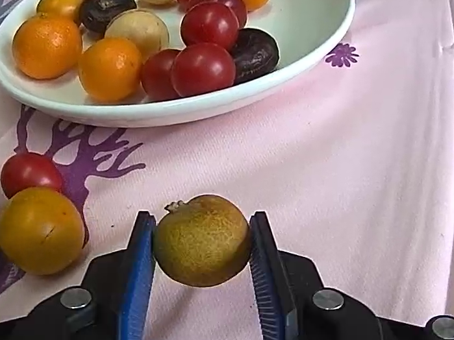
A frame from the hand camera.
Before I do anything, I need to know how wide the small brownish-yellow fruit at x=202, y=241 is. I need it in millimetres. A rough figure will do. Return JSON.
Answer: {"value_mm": 28}
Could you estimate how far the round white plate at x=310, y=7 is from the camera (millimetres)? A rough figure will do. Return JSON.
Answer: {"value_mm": 269}
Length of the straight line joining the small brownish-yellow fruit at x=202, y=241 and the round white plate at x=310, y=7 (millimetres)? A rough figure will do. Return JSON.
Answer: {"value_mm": 214}
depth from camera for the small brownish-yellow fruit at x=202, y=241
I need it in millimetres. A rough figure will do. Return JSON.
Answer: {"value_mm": 105}
